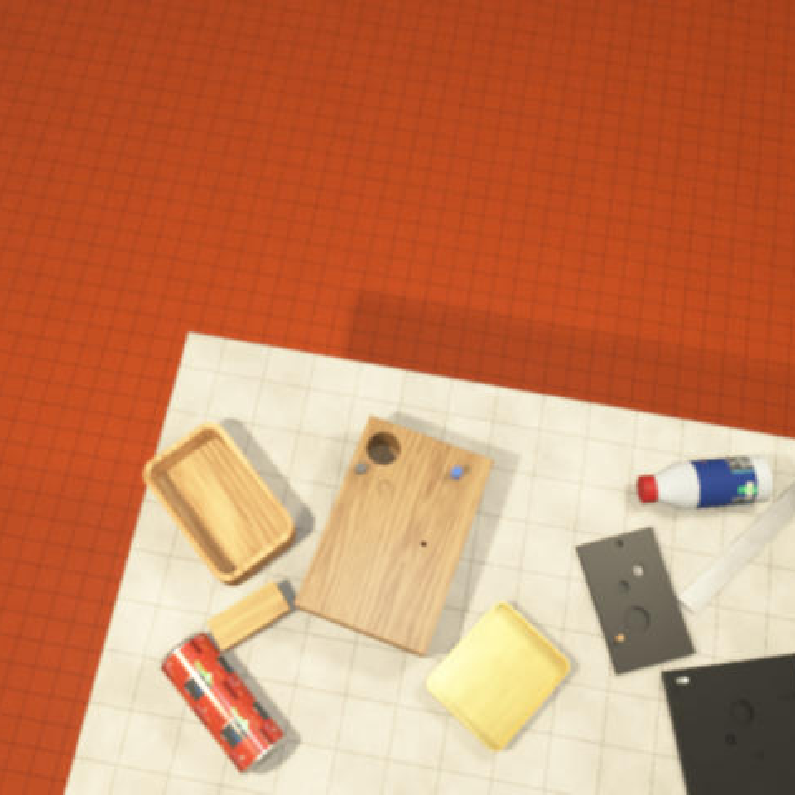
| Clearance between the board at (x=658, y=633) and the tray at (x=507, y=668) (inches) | 1.8 |
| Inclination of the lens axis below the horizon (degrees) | 72 |
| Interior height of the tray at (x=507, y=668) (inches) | 0.7 |
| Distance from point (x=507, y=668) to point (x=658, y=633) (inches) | 6.1 |
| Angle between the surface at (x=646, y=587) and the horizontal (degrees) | 0 |
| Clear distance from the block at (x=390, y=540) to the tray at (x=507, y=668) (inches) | 0.7 |
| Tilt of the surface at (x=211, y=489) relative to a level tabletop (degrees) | 0 |
